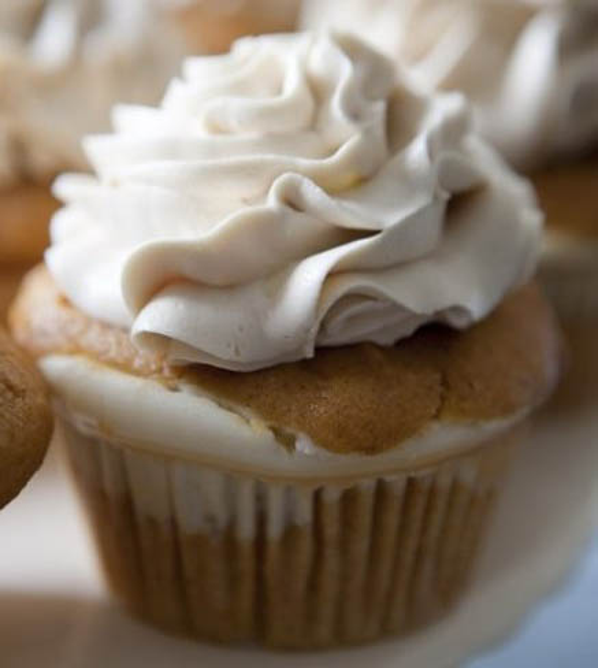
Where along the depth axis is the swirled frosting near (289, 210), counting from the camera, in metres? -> 0.230 metres
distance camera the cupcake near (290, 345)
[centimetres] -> 22.5 centimetres
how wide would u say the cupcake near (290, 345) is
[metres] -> 0.076 metres
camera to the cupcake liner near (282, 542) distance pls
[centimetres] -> 24.3 centimetres
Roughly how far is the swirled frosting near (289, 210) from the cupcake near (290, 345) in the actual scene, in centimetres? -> 1.9 centimetres
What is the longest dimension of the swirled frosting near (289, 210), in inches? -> 2.6 inches
